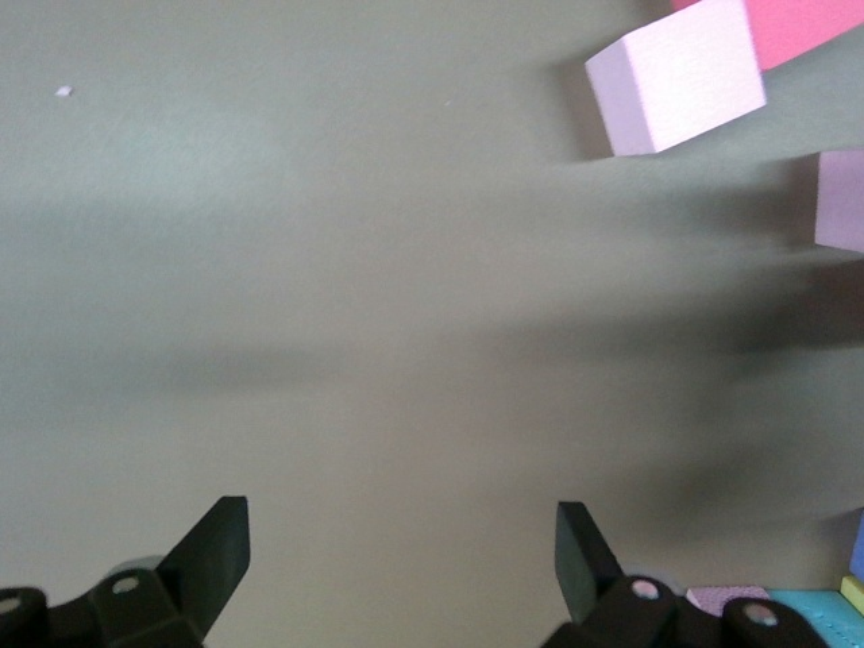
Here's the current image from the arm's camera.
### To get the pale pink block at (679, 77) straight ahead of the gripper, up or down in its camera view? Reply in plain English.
Shift up, then it points at the pale pink block at (679, 77).

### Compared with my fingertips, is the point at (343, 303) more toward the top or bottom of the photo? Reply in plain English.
The point at (343, 303) is nearer the top of the photo than the fingertips.

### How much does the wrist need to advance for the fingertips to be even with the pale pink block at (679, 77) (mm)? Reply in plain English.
About 120 millimetres, forward only.

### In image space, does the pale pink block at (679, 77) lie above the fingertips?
Yes.

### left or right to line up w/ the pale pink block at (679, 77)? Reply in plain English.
Right.

